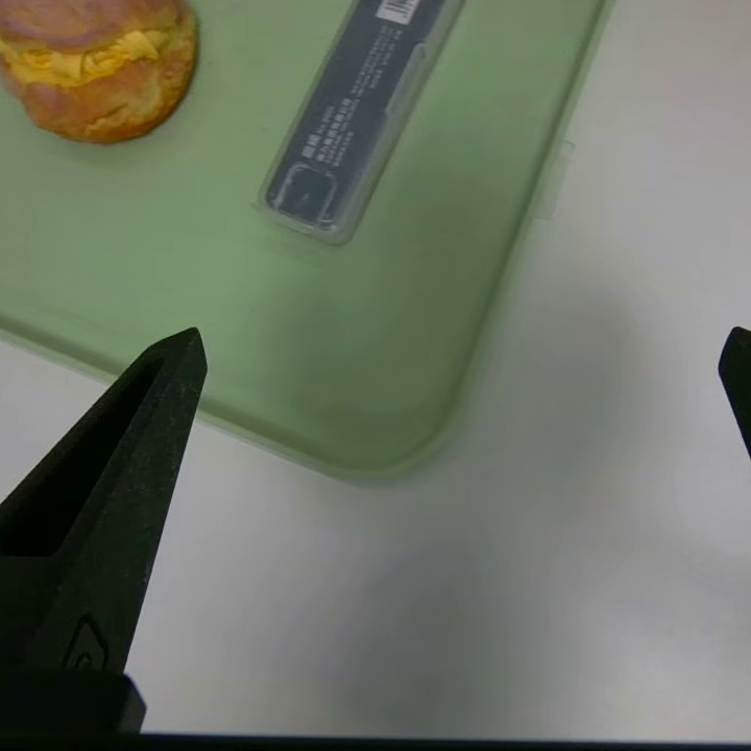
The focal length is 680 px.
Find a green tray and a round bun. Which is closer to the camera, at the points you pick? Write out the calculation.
Green tray: at (92, 248), depth ~ 27.1 cm
Round bun: at (97, 55), depth ~ 23.8 cm
Comparison: 23.8 < 27.1
Closer: round bun
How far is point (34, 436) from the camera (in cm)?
26.4
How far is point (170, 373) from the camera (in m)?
0.103
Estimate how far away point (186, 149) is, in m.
0.270
